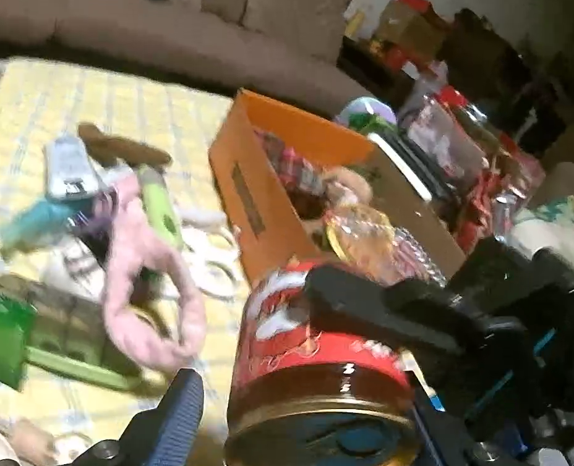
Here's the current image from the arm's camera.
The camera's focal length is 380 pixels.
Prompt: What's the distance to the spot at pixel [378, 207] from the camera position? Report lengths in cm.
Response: approx. 54.2 centimetres

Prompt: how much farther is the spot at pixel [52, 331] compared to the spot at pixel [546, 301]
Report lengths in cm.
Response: approx. 8.8 centimetres

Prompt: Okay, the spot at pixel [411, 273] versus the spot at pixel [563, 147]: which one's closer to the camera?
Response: the spot at pixel [411, 273]

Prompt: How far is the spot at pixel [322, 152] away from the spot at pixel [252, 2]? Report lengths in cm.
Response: approx. 122.9 centimetres

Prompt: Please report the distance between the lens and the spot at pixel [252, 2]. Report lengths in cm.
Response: approx. 138.4 centimetres

